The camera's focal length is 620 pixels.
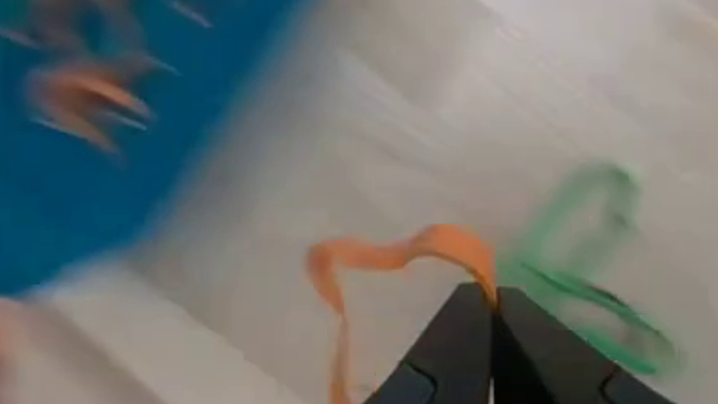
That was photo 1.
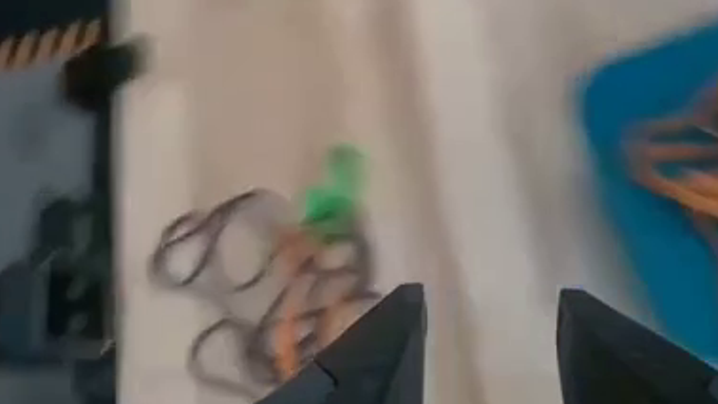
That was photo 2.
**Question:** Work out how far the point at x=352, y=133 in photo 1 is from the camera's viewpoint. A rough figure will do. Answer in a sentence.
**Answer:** It's 27 cm away.

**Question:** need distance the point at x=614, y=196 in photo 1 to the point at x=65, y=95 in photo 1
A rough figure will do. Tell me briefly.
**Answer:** Looks like 25 cm.

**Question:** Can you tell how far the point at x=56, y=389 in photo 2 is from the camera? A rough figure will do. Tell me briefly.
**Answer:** 34 cm, roughly.

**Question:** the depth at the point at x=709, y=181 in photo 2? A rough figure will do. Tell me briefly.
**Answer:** 26 cm or so.

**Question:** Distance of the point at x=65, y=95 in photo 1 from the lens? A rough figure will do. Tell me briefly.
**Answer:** 30 cm.

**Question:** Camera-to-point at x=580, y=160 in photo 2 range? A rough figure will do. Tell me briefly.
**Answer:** Roughly 29 cm from the viewpoint.

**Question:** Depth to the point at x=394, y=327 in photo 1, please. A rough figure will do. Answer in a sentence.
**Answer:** Its depth is about 27 cm.

